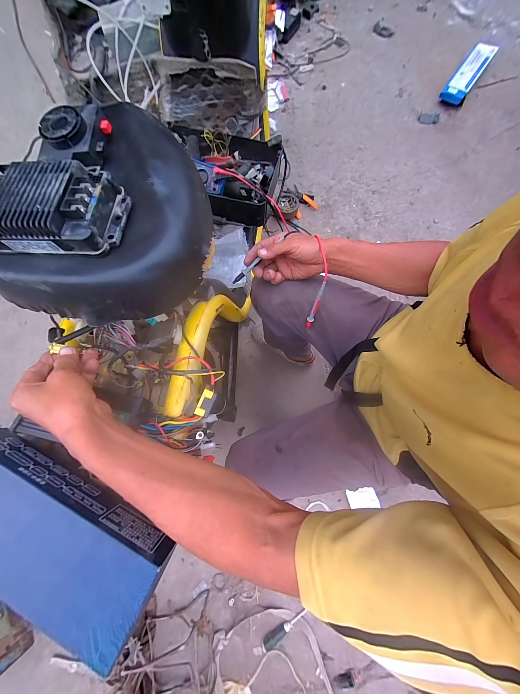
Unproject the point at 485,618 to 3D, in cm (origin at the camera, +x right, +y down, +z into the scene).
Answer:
(13.4, 16.1, 14.2)

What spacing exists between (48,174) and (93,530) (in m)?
0.38

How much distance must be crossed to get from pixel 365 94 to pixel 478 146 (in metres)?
0.58

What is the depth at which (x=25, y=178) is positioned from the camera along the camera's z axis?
0.785ft

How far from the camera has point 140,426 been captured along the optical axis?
13.69 inches

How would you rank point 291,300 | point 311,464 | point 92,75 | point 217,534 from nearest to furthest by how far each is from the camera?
1. point 217,534
2. point 311,464
3. point 291,300
4. point 92,75

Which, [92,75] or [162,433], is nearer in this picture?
[162,433]

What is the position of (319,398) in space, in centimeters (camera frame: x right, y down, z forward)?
(22.5, 19.5, 90.8)

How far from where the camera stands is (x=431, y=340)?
0.943ft

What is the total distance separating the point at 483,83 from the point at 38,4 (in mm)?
1900

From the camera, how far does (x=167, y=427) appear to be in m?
0.35

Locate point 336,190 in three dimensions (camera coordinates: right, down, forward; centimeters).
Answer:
(34.7, -70.6, 107.8)

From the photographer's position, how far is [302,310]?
49.7 centimetres

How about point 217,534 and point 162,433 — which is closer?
point 217,534

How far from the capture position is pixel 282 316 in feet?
1.67

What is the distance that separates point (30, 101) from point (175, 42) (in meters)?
0.99

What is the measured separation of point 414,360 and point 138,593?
0.40m

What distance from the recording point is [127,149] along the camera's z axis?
0.972 ft

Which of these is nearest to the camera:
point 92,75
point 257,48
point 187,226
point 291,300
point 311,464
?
point 187,226

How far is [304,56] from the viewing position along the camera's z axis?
123.4cm

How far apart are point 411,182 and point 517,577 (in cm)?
135.7

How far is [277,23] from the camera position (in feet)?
3.93
